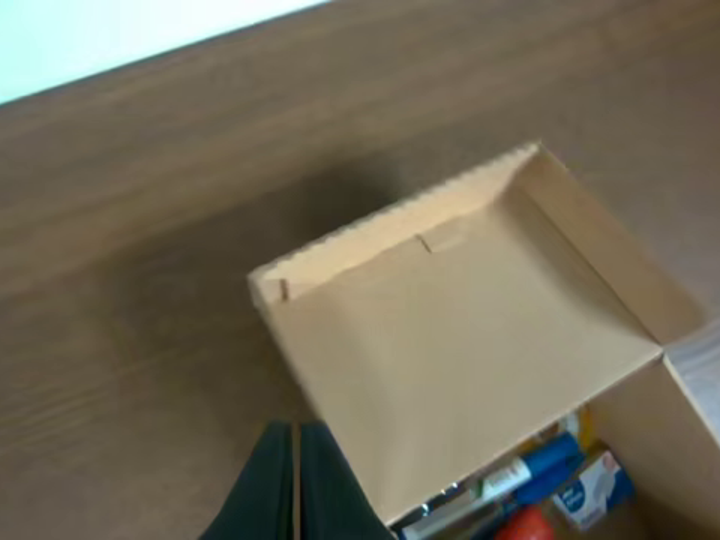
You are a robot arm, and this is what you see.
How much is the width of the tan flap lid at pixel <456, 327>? Approx. 20.0 cm
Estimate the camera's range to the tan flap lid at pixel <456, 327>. Approx. 28.5 cm
